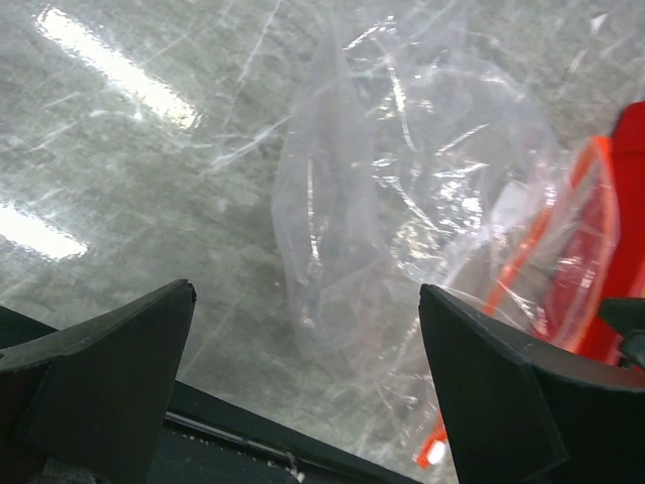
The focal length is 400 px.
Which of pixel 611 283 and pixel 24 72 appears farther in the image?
pixel 611 283

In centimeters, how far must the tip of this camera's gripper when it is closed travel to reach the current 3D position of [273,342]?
12.2

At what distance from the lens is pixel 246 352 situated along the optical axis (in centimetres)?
25.2

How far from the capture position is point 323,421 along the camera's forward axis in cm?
28.4

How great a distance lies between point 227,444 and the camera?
0.839 feet

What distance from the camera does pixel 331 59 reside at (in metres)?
0.247

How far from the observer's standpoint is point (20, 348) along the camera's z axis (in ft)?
0.265

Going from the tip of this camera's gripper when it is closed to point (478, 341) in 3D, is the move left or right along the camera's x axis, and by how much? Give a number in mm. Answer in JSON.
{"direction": "right", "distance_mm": 43}

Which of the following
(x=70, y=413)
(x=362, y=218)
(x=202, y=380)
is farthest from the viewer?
(x=362, y=218)

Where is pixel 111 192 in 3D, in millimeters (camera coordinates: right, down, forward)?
(-111, -28, 208)

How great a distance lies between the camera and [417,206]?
290 millimetres

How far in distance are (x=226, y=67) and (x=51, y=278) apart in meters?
0.148

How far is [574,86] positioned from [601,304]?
0.652 feet

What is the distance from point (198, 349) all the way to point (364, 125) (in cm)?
17.8

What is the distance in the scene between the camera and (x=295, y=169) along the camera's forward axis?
0.248 metres

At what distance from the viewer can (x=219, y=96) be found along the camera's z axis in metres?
0.223

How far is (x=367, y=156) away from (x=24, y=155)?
19.3 cm

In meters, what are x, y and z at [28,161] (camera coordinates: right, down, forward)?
(-0.143, -0.041, 0.191)

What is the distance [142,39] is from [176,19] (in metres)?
0.021

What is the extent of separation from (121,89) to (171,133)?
0.032m

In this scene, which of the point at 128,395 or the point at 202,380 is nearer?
the point at 128,395

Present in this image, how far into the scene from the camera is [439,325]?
0.125 meters

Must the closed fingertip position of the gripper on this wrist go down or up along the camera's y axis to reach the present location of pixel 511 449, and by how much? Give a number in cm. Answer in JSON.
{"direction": "down", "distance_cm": 2.3}

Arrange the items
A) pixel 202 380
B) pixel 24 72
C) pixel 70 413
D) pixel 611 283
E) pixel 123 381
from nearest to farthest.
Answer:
pixel 70 413, pixel 123 381, pixel 24 72, pixel 202 380, pixel 611 283

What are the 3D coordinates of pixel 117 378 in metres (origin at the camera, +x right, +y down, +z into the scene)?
(-0.049, 0.032, 0.095)

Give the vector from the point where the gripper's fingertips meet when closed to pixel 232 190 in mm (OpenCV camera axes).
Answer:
(-47, -50, 84)

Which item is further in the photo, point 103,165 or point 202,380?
point 202,380
